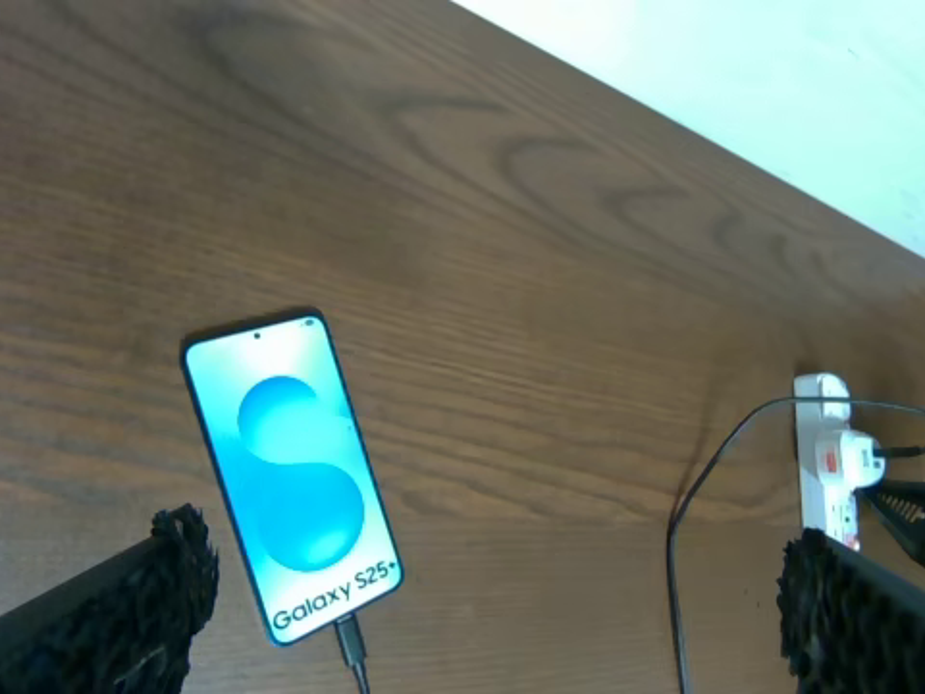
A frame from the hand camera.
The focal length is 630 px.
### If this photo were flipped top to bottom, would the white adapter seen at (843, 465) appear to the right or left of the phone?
right

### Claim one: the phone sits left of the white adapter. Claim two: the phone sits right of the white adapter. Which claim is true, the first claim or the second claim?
the first claim

